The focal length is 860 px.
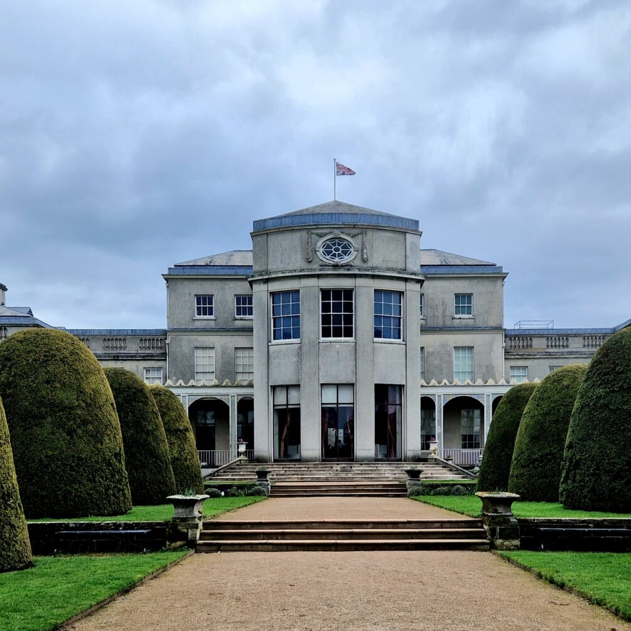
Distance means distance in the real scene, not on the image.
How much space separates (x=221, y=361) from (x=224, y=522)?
2979cm

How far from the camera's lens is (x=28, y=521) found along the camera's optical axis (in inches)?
629

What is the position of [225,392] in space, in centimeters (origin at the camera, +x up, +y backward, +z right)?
(-363, -4082, -426)

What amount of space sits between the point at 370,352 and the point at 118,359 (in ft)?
54.1

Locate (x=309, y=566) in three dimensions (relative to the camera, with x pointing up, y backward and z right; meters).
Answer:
(-3.93, -13.49, -0.10)

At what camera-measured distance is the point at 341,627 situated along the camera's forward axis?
30.4 ft

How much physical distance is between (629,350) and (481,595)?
975 cm

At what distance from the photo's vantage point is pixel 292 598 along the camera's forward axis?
1090 centimetres

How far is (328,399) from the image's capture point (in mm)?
36631

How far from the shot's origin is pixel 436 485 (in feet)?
91.2

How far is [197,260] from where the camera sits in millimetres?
49033

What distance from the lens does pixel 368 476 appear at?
1307 inches

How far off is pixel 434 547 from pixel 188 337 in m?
32.5

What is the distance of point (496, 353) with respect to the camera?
4656cm

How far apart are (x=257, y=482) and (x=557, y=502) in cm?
1137

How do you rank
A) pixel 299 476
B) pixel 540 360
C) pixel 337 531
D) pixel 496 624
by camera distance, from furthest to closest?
1. pixel 540 360
2. pixel 299 476
3. pixel 337 531
4. pixel 496 624

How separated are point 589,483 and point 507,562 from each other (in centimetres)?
508

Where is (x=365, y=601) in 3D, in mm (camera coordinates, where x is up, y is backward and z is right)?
(-3527, -10607, 619)

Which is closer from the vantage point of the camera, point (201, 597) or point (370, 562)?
point (201, 597)

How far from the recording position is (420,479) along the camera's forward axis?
105 ft

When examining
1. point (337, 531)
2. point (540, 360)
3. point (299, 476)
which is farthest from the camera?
point (540, 360)

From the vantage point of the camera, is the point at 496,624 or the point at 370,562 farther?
the point at 370,562
